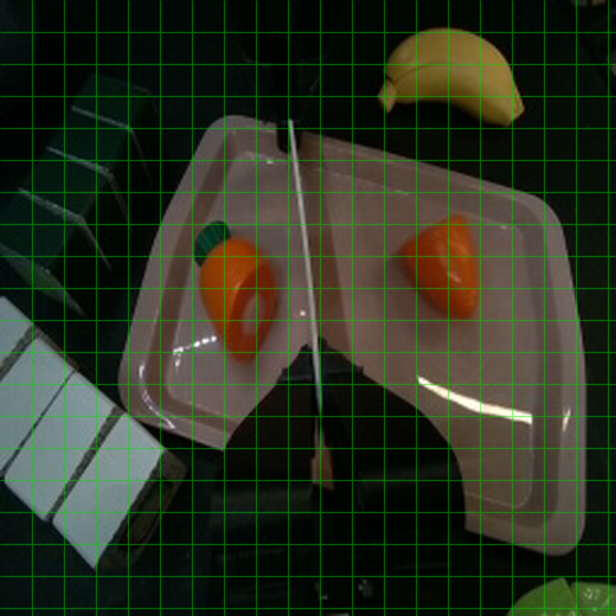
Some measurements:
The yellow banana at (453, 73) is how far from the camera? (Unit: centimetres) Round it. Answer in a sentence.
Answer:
The estimated depth of the yellow banana at (453, 73) from the camera is 26 centimeters.
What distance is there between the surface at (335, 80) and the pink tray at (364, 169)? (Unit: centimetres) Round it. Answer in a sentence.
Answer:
Between the surface at (335, 80) and the pink tray at (364, 169), the distance is 8 centimeters.
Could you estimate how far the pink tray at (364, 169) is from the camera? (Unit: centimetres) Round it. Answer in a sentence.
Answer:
The estimated depth of the pink tray at (364, 169) from the camera is 25 centimeters.
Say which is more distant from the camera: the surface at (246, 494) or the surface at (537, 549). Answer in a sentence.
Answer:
As for the surface at (246, 494) and the surface at (537, 549), the farther away is the surface at (537, 549).
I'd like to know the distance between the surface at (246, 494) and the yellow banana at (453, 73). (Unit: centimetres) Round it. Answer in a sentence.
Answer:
The direct distance between the surface at (246, 494) and the yellow banana at (453, 73) works out to 27 centimeters.
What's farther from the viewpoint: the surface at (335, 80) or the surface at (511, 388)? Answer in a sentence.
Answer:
From the camera's viewpoint, the farther of the surface at (335, 80) and the surface at (511, 388) is the surface at (335, 80).
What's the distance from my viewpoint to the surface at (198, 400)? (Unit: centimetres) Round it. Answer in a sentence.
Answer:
The camera sees the surface at (198, 400) at a depth of 20 centimeters.
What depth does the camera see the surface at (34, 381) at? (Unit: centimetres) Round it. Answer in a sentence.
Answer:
Judging by eye, the surface at (34, 381) is 16 centimeters from the camera.
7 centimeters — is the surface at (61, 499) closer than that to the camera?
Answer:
no
